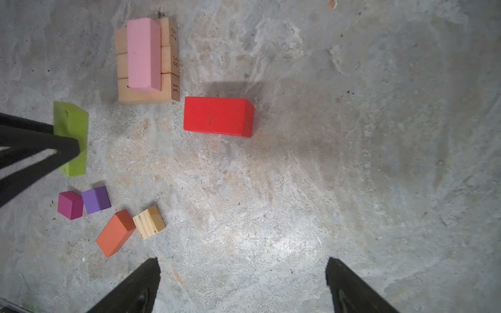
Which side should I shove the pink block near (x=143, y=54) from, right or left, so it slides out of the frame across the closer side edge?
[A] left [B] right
[B]
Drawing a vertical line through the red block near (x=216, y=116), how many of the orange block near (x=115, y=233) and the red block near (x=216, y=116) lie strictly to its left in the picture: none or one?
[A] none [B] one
[B]
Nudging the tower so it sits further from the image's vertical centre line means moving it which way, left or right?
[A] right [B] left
[B]
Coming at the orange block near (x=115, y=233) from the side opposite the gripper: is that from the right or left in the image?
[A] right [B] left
[B]
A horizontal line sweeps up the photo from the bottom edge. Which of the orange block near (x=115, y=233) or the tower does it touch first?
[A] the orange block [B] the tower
[A]
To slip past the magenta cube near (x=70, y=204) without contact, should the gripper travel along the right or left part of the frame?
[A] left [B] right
[B]
